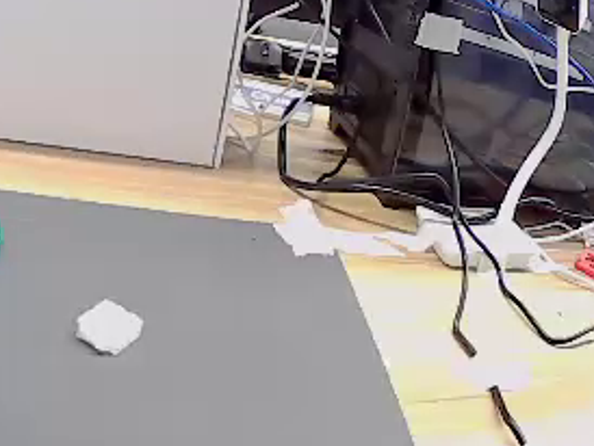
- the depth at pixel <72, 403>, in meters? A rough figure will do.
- Pixel <72, 403> is at a depth of 0.25 m.
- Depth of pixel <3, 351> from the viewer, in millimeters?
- The range from the camera to pixel <3, 351> is 262 mm.
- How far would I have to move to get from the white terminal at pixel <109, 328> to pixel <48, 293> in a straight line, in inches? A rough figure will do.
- Taking depth into account, the white terminal at pixel <109, 328> and pixel <48, 293> are 2 in apart.
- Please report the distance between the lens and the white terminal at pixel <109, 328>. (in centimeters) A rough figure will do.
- Looking through the camera, the white terminal at pixel <109, 328> is about 29 cm away.
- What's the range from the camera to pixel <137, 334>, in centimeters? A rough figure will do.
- The camera is separated from pixel <137, 334> by 30 cm.
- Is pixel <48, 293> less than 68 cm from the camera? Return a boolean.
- True
